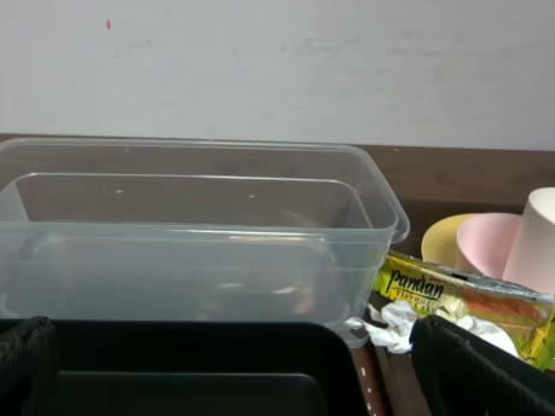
Would the yellow-green snack wrapper at (x=446, y=293) have to move rightward in the picture to reach its centre?
Answer:
no
If the camera pans right, does the yellow-green snack wrapper at (x=446, y=293) leave the frame later or earlier than whatever is at the centre right now?
Answer:
later
